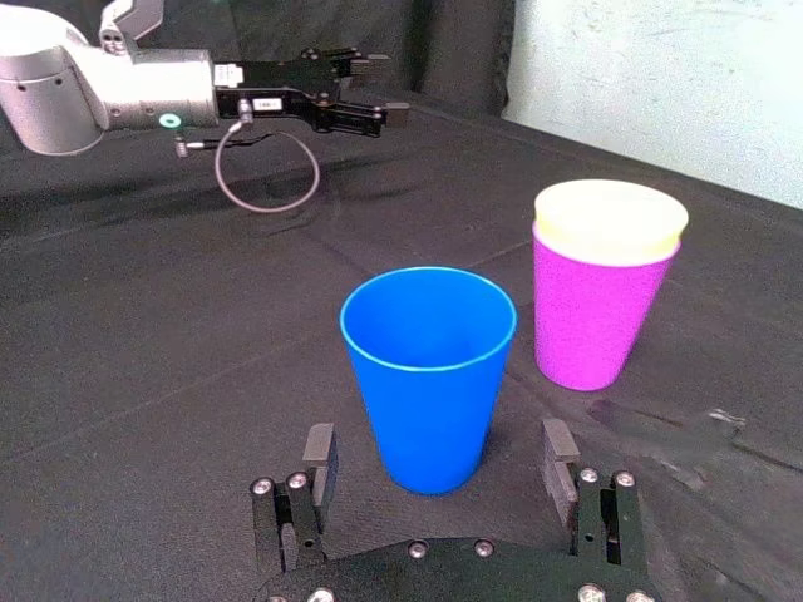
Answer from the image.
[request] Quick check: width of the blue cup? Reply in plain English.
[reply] roughly 0.055m
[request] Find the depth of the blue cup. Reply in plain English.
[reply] The blue cup sits about 0.221m away.
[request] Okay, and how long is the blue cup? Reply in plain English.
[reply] Somewhere around 0.089m.
